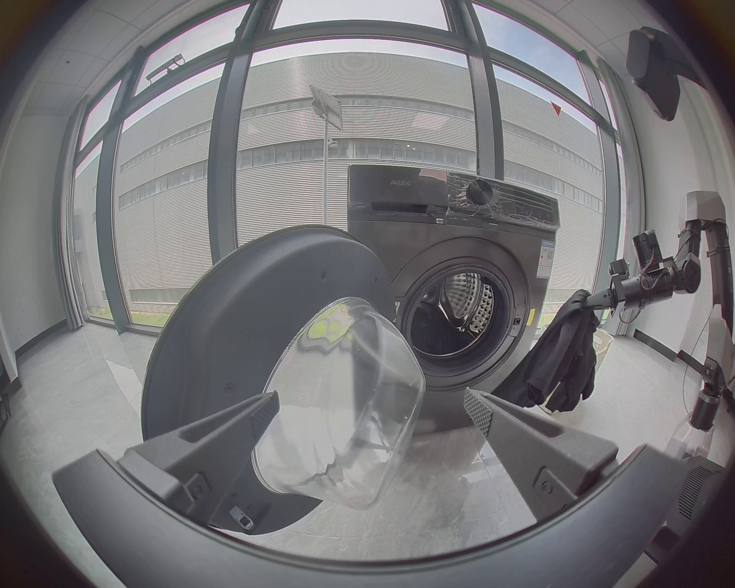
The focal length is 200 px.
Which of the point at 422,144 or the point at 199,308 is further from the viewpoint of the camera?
the point at 422,144

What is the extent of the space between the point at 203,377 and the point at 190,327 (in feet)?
0.110

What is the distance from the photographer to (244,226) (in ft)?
3.345

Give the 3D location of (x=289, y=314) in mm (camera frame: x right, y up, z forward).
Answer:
(-66, -18, 165)

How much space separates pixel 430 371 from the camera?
53.7cm

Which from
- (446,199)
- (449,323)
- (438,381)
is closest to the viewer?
(446,199)

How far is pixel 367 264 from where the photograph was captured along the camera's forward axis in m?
0.284

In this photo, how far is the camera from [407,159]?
93.5cm

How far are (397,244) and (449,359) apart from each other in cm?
41.6

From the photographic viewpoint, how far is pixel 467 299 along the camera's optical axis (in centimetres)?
80.1

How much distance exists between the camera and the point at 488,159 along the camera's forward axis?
843 millimetres

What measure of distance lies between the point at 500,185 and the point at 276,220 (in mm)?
1055

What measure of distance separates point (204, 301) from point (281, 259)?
65mm

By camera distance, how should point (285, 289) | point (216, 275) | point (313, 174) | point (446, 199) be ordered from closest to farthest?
point (216, 275) → point (285, 289) → point (446, 199) → point (313, 174)

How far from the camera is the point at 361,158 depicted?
0.929 meters

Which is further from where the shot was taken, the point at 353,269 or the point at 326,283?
the point at 353,269

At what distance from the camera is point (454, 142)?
0.897 m

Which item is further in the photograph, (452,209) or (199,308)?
(452,209)

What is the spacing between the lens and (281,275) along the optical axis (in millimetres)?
151

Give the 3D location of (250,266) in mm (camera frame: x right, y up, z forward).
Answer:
(-85, 20, 132)

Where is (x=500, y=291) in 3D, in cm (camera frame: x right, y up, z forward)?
(35.7, 0.6, 46.8)

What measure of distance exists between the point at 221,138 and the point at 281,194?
1.579 feet

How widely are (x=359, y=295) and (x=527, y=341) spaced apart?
0.599 meters
